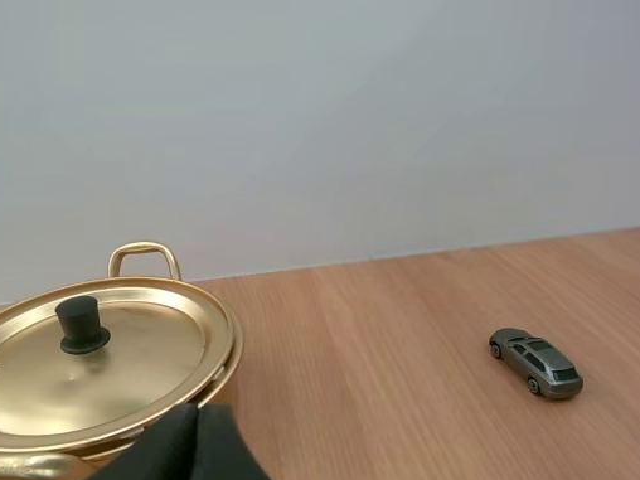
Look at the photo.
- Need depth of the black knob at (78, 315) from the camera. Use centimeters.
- It's roughly 26.2 centimeters from the lens.
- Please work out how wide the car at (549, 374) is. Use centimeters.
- Best guess: 2.8 centimeters.
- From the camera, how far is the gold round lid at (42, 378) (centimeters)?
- Approximately 25.6 centimeters.
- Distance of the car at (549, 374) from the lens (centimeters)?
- It's 29.8 centimeters away.
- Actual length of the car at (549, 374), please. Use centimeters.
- Roughly 6.4 centimeters.
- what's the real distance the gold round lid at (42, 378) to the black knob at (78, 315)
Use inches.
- About 1.5 inches.
